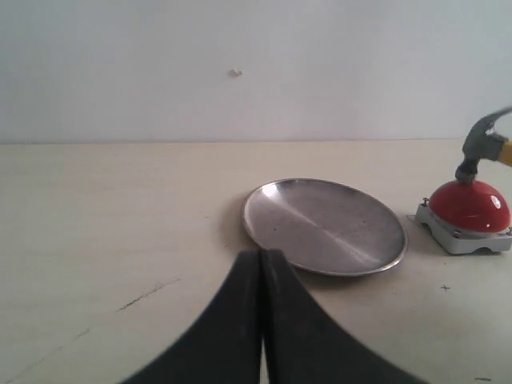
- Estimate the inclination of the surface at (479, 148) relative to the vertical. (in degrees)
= 13
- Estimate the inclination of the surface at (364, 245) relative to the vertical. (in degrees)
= 85
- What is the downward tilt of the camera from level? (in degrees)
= 30
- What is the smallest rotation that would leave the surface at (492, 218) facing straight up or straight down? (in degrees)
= 64
